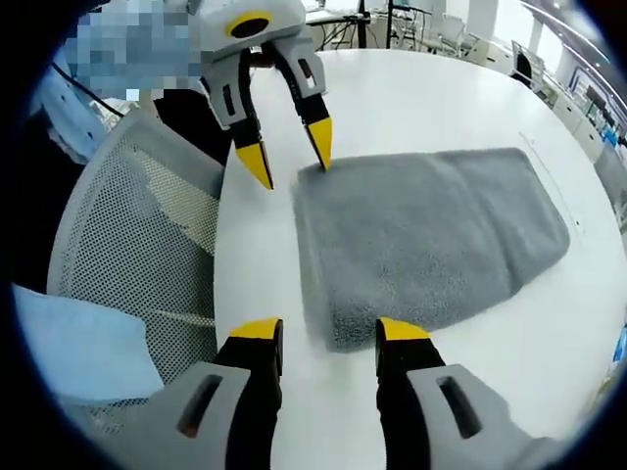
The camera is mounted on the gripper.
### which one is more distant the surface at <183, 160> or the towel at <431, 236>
the surface at <183, 160>

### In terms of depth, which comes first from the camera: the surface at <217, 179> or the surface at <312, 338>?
the surface at <312, 338>

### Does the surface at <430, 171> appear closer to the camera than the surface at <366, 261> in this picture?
no

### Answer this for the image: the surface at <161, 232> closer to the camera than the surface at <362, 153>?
yes

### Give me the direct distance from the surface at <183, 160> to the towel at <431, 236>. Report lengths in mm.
around 294 mm

